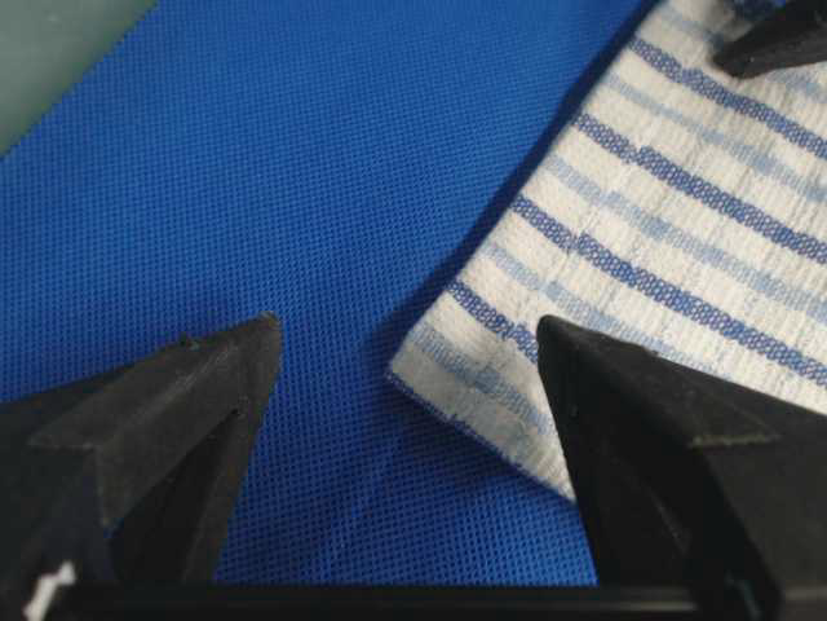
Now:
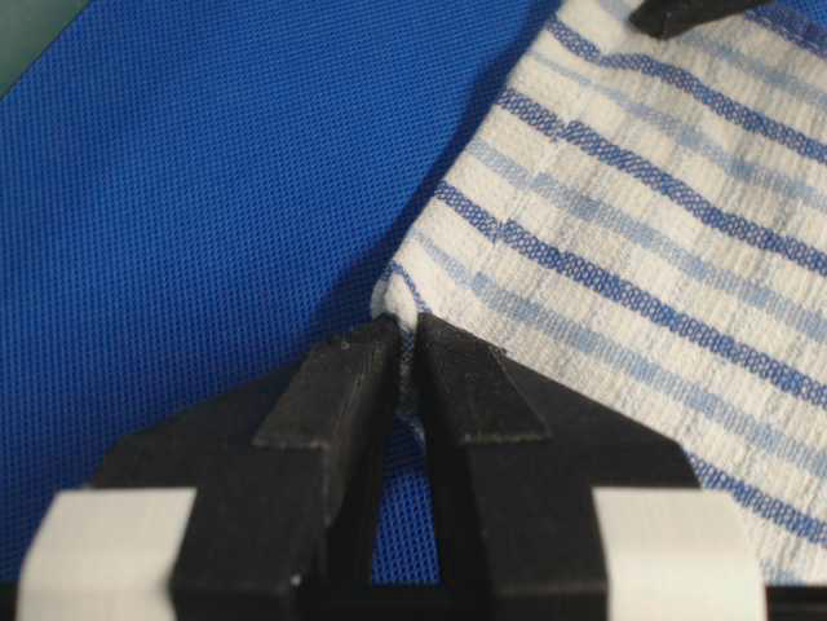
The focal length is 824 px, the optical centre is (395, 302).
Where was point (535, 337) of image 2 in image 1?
hidden
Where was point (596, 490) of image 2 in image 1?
moved
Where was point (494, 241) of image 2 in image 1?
[568, 252]
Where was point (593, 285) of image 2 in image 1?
[664, 300]
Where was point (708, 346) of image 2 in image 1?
[776, 358]
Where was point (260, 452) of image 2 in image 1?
on the gripper
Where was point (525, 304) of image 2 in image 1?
[599, 315]
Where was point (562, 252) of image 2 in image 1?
[634, 267]
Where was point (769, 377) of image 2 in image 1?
out of view
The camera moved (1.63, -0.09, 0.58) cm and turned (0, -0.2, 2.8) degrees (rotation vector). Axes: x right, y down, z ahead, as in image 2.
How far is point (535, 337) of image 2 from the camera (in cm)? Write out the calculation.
In image 1: hidden, so can't triangulate
Estimated depth ≈ 16.0 cm
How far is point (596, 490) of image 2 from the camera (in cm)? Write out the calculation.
In image 1: it moved, so can't triangulate
Estimated depth ≈ 7.9 cm
